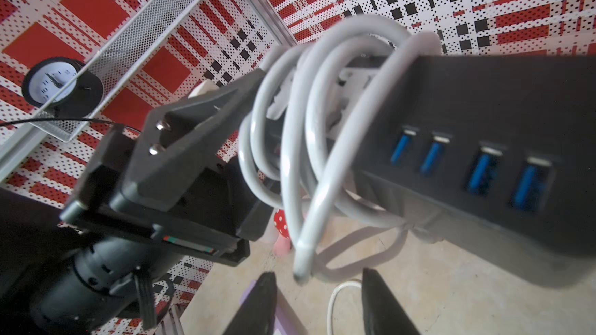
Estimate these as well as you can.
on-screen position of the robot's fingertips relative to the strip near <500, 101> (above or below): Below
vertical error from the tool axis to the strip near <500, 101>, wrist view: 2.9 in up
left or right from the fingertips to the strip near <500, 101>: Right
